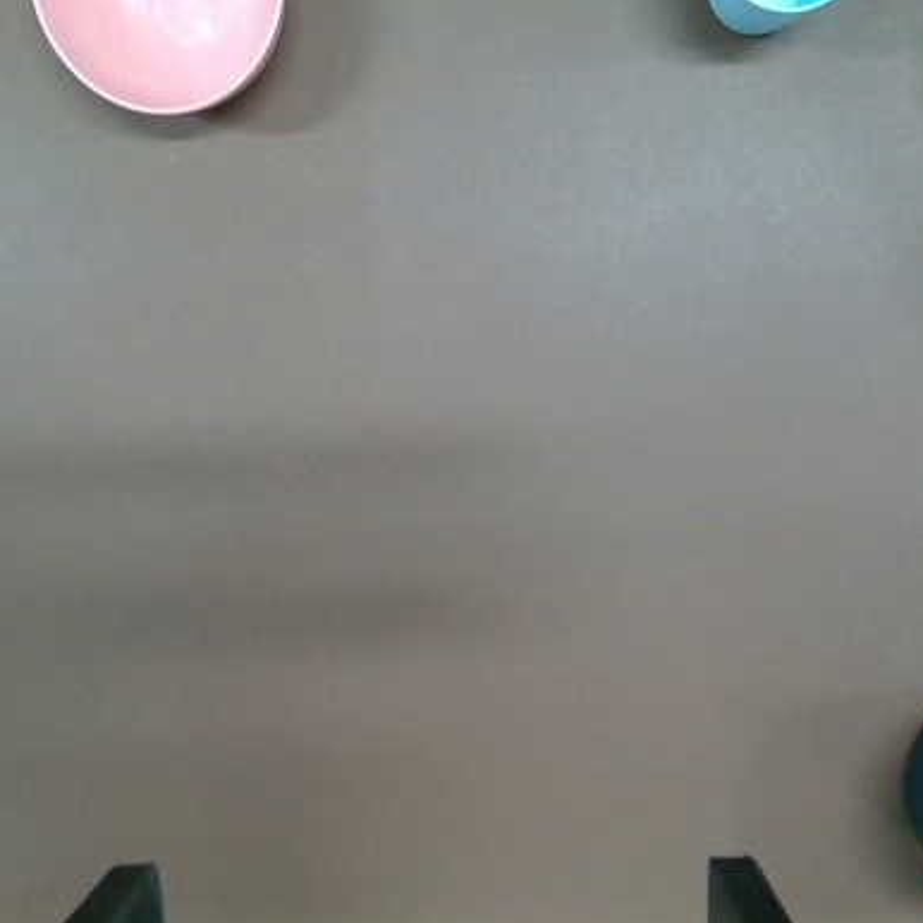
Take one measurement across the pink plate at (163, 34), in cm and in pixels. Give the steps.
True size: about 12.0 cm
Opposite edges: (46, 35), (276, 35)
Apparent size = 276 - 46 = 230 px
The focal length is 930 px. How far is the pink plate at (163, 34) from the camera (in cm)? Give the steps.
Distance = focal length * true size / apparent size = 930 * 12.0 / 230 = 48.5 cm
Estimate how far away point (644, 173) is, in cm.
54.1
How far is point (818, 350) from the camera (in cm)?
56.2
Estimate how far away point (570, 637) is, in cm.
61.3
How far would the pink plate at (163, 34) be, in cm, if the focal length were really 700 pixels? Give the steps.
Distance = focal length * true size / apparent size = 700 * 12.0 / 230 = 36.5 cm
